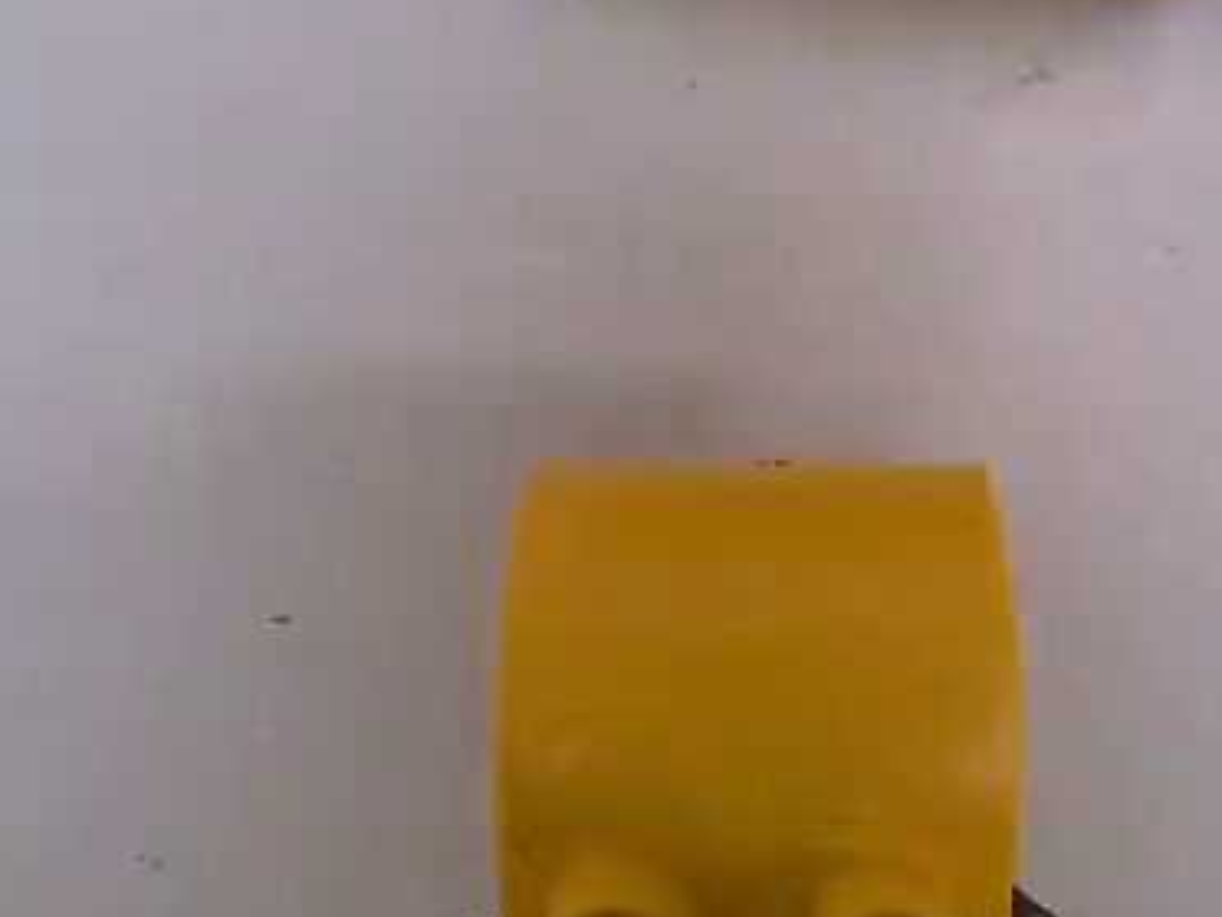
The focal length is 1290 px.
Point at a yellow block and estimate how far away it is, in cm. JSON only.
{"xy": [763, 705], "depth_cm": 7.4}
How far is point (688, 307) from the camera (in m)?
0.106
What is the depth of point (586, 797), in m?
0.074
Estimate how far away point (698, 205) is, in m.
0.104
